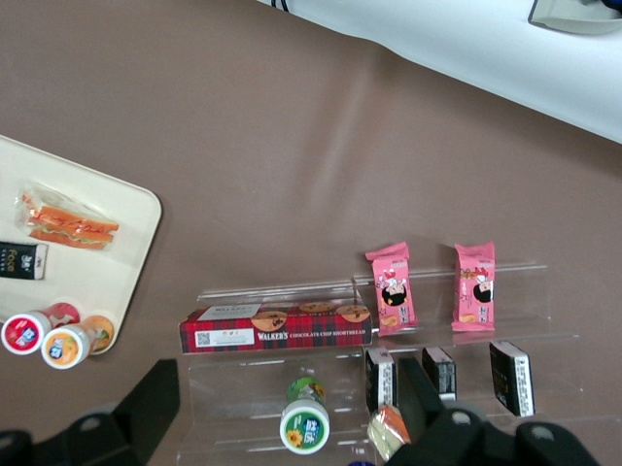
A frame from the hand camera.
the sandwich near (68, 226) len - 15.8 cm
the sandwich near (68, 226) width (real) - 7.1 cm
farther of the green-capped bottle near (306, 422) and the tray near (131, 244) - The tray
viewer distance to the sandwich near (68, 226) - 53.4 cm
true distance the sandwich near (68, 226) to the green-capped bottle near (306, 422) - 42.8 cm
